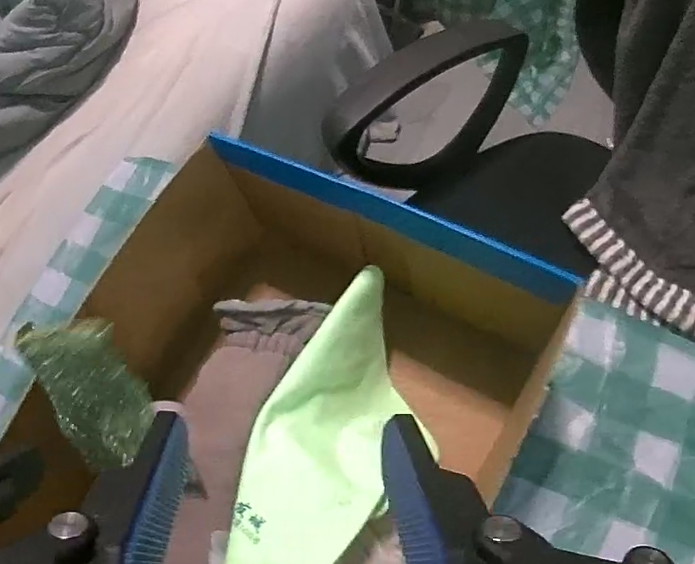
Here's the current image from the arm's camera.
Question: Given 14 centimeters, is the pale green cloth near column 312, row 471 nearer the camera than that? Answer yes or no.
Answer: no

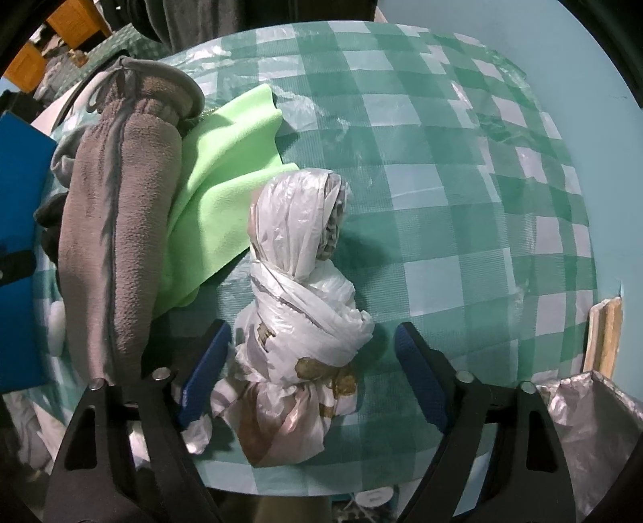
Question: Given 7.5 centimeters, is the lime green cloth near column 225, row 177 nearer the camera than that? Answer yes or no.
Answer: no

